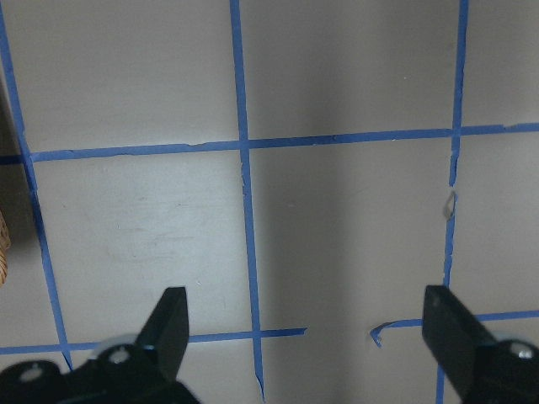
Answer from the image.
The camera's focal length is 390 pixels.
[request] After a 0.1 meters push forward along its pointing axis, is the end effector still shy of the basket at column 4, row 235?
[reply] yep
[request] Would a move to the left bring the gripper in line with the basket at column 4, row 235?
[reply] yep
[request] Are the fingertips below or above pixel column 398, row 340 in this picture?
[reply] above
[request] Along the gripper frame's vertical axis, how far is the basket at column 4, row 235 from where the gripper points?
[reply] 0.054 meters down
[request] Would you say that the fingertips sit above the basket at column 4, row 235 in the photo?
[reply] nope
